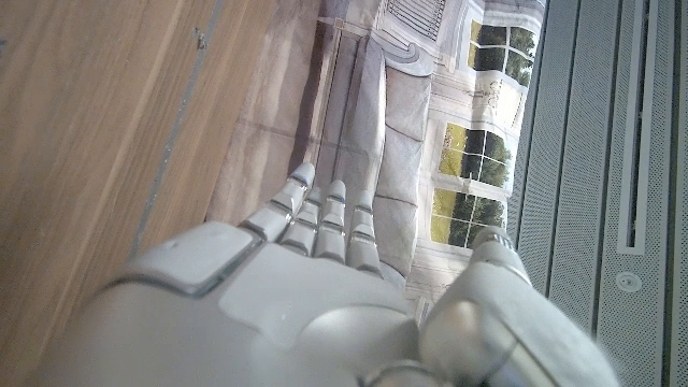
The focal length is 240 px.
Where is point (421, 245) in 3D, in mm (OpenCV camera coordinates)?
(212, 115, 684)

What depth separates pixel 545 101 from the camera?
1521 millimetres

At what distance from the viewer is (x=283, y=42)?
0.635 m

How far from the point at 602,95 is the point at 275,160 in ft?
5.599

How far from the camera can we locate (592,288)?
3.498 feet

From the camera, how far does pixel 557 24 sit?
1.600 meters

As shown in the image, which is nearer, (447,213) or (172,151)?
(172,151)

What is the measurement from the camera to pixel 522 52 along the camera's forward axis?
0.788 meters

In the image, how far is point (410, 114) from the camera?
0.720 metres

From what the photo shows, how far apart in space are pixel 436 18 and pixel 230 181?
0.765m

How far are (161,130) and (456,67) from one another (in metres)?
0.810

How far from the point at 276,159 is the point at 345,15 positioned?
0.415 m

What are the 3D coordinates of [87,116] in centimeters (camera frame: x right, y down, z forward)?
(-21.2, -6.4, 19.4)

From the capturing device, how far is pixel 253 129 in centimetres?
60.5

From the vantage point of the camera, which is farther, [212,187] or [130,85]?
[212,187]

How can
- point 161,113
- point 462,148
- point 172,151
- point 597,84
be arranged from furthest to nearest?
point 597,84 → point 462,148 → point 172,151 → point 161,113

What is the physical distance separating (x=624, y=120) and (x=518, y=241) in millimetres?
707

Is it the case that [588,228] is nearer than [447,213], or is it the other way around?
[447,213]

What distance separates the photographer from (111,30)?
193 mm

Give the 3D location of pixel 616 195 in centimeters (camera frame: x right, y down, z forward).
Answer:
(122.9, -3.0, 109.0)

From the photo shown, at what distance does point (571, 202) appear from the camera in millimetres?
1239

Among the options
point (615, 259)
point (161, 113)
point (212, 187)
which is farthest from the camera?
point (615, 259)

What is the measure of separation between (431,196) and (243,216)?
537 mm
